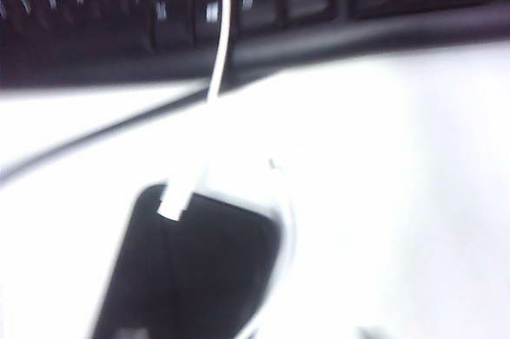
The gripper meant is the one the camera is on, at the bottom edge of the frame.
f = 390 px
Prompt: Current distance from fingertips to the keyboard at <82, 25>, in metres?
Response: 0.212 m away.

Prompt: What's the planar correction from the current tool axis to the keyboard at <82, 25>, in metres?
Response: Move 0.110 m left and 0.044 m up.

